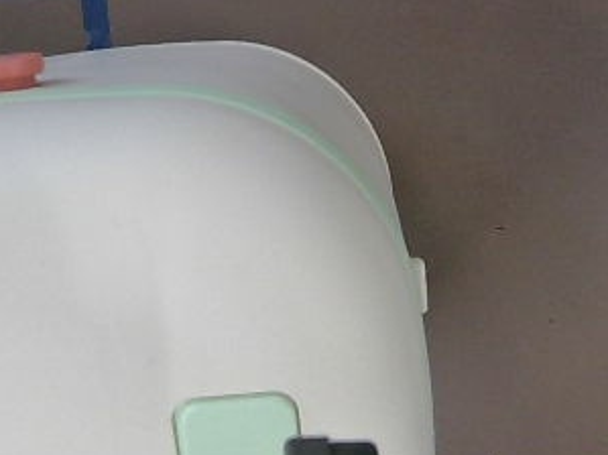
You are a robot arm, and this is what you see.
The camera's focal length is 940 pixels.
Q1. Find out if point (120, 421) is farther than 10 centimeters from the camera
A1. yes

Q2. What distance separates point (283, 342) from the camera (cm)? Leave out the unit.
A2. 19.2

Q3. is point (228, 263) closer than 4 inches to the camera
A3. no

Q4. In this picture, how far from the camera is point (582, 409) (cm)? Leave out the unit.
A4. 39.2

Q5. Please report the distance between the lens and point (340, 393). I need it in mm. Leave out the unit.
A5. 197

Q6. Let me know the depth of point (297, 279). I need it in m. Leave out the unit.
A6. 0.190

